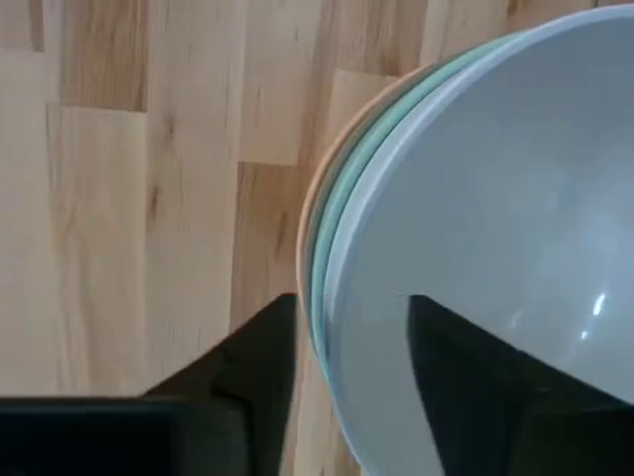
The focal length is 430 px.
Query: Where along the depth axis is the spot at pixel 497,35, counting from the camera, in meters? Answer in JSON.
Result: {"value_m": 0.229}
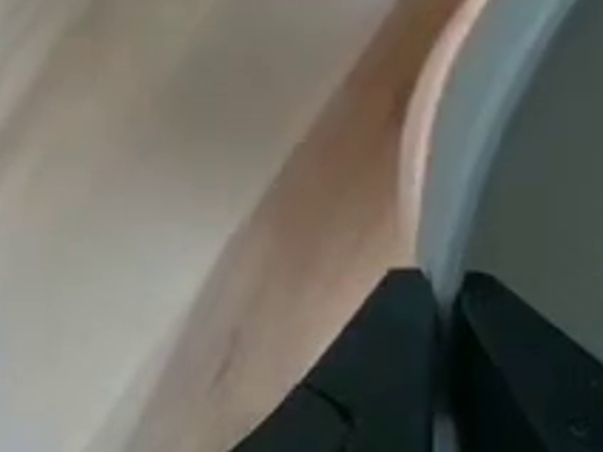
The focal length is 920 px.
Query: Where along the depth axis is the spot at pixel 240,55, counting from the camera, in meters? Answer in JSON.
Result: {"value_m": 0.269}
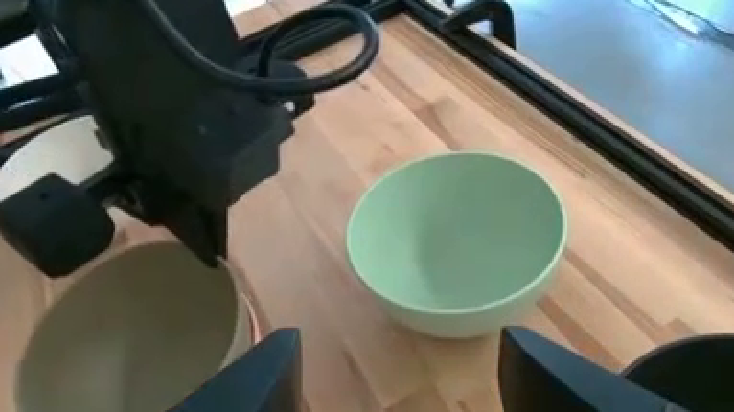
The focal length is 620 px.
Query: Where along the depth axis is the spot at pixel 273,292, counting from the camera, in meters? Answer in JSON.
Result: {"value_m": 0.519}
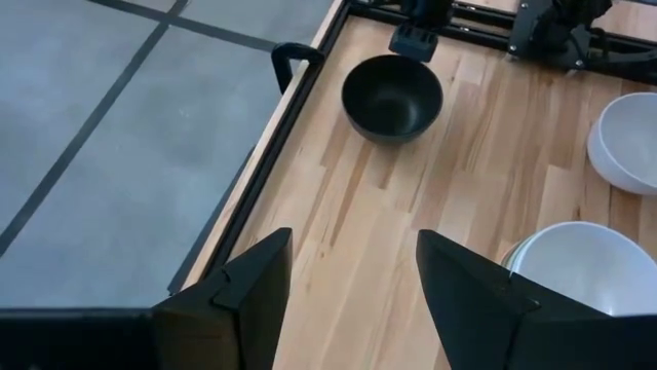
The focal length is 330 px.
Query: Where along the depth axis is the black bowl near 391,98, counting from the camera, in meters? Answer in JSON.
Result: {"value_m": 0.556}
